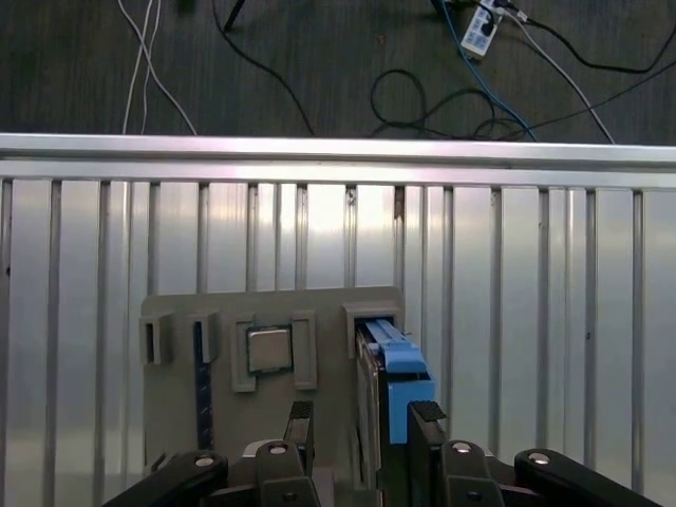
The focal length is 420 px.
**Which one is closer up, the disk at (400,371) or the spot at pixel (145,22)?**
The disk at (400,371)

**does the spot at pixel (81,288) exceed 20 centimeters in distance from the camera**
Yes

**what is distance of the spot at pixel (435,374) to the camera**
About 33.9 centimeters

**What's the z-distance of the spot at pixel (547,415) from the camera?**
About 34.1 centimeters

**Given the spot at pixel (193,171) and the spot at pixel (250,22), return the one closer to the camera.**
The spot at pixel (193,171)

